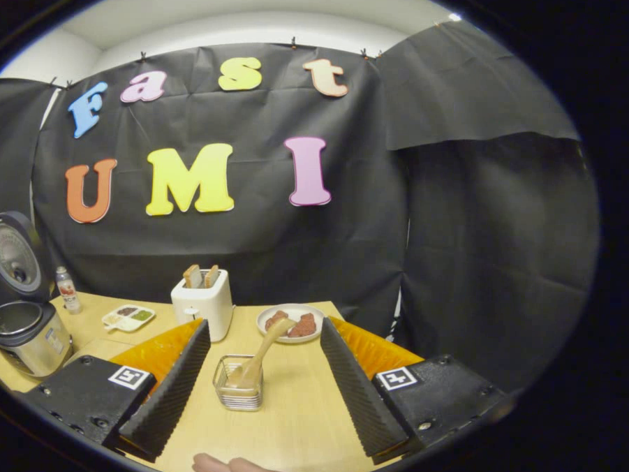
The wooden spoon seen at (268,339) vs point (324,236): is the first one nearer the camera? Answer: yep
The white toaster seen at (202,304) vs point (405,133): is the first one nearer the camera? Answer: yep
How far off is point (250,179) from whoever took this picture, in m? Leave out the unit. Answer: 0.834
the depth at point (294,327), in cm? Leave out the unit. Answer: 59.6
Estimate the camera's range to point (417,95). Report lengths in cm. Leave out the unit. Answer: 73.7
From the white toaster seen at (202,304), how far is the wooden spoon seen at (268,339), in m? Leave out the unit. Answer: 0.244
